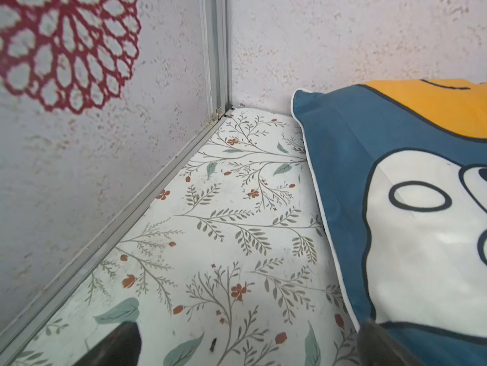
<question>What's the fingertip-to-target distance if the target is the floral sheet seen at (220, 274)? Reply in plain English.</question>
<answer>I estimate 4.9 inches.</answer>
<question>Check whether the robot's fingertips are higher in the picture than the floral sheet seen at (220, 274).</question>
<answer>No.</answer>
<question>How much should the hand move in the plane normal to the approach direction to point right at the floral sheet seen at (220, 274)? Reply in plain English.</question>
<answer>Move 1.5 inches left and 2.5 inches down.</answer>
